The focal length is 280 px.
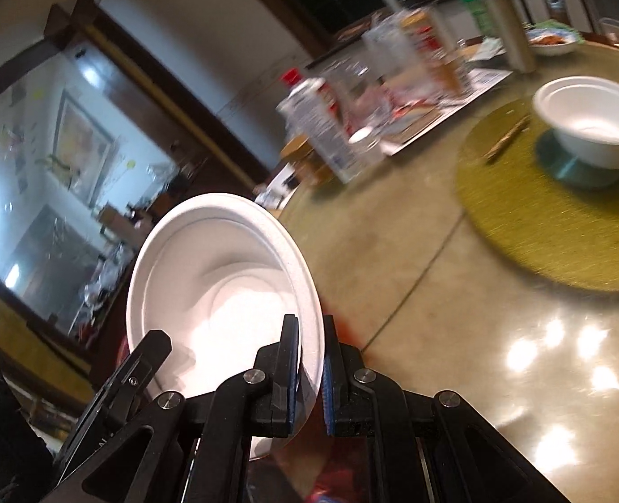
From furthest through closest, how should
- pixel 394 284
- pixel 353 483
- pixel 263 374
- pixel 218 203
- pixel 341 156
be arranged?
1. pixel 341 156
2. pixel 394 284
3. pixel 353 483
4. pixel 218 203
5. pixel 263 374

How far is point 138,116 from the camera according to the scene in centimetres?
123.5

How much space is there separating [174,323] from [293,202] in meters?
0.404

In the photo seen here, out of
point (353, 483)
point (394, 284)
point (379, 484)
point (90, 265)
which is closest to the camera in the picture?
point (379, 484)

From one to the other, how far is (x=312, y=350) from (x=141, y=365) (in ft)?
0.334

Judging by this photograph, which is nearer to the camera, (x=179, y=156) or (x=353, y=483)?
(x=353, y=483)

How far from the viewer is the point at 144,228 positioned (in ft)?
3.535

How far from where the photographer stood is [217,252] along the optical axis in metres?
0.156

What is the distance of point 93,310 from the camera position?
34.76 inches

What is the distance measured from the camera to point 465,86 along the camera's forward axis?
339mm

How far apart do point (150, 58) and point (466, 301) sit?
1.901 metres

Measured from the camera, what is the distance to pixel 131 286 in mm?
142

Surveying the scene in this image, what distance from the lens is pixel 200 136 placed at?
148.7 centimetres

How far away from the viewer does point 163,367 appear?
14.8 centimetres

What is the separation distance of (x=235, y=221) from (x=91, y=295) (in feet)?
4.105

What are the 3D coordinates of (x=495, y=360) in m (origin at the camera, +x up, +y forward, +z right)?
(-0.082, 0.164, 0.143)

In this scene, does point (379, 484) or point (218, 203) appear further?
point (218, 203)

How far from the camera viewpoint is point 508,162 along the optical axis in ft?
0.774

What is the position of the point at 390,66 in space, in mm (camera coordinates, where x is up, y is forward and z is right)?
(331, 398, 145)

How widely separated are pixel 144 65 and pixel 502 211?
187.6cm

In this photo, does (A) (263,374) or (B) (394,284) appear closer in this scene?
(A) (263,374)

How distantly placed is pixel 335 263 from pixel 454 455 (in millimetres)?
309

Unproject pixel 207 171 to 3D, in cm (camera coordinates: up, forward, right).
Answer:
(44.2, 139.8, -55.8)
